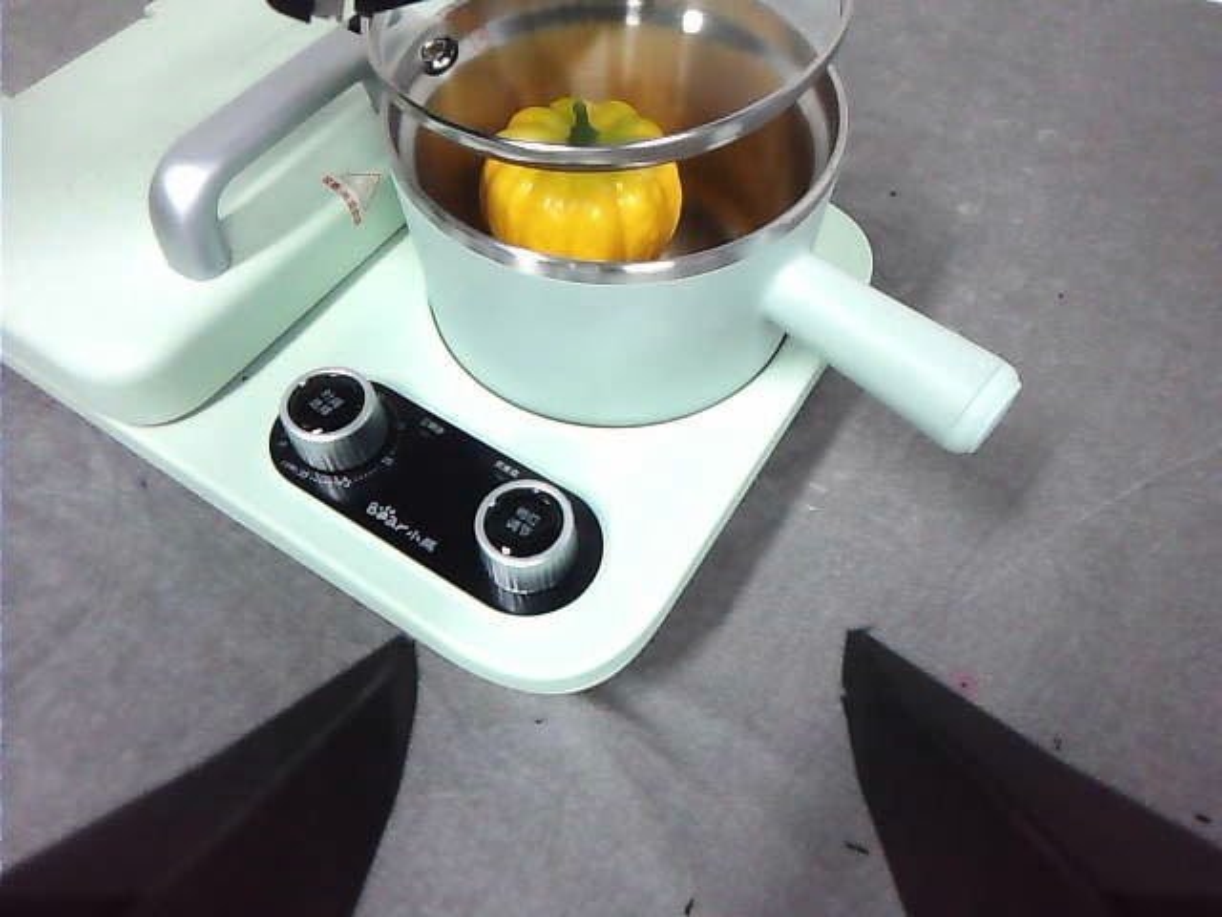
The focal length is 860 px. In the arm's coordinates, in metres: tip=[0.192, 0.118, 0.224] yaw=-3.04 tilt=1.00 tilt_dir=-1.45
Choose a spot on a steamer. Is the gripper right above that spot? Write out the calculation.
Steamer: pixel (611, 323)
Spot straight below the gripper: (646, 906)
Error right in the picture ≈ -0.008 m
Error up in the picture ≈ 0.147 m
Picture right, in the arm's axes = (cos(yaw), sin(yaw)) = (cos(-3.04), sin(-3.04)) = (-0.995, -0.101)
Picture up, in the arm's axes = (-sin(yaw), cos(yaw)) = (0.101, -0.995)
Move = error right × picture right + error up × picture up = -0.008 × (-0.995, -0.101) + 0.147 × (0.101, -0.995) = (0.023, -0.145) m
New position = tip + move = (0.192, 0.118) + (0.023, -0.145) = (0.215, -0.027) m
Distance to move = √(0.023² + (-0.145)²) = 0.147 m
Lined up (within 0.02 m)? 0.147 ≥ 0.02, so no
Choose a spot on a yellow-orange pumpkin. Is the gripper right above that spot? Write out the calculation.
Yellow-orange pumpkin: pixel (579, 193)
Spot straight below the gripper: (646, 906)
Error right in the picture ≈ -0.022 m
Error up in the picture ≈ 0.221 m
Picture right, in the arm's axes = (cos(yaw), sin(yaw)) = (cos(-3.04), sin(-3.04)) = (-0.995, -0.101)
Picture up, in the arm's axes = (-sin(yaw), cos(yaw)) = (0.101, -0.995)
Move = error right × picture right + error up × picture up = -0.022 × (-0.995, -0.101) + 0.221 × (0.101, -0.995) = (0.044, -0.218) m
New position = tip + move = (0.192, 0.118) + (0.044, -0.218) = (0.236, -0.100) m
Distance to move = √(0.044² + (-0.218)²) = 0.222 m
Lined up (within 0.02 m)? 0.222 ≥ 0.02, so no
